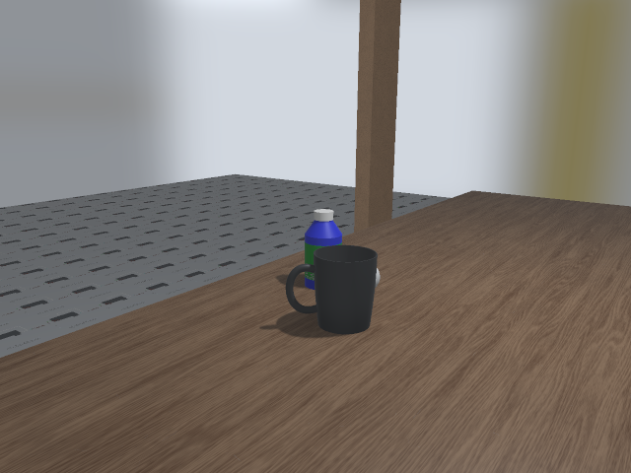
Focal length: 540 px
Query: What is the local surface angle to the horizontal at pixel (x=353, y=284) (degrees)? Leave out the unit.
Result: 87
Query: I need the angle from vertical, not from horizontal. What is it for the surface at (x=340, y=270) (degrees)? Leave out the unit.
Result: 1
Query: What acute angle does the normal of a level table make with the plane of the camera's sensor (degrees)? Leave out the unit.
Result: 14
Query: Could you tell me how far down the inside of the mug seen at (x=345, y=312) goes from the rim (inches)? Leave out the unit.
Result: 3.7
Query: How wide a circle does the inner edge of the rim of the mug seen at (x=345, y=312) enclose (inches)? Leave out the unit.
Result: 3.1
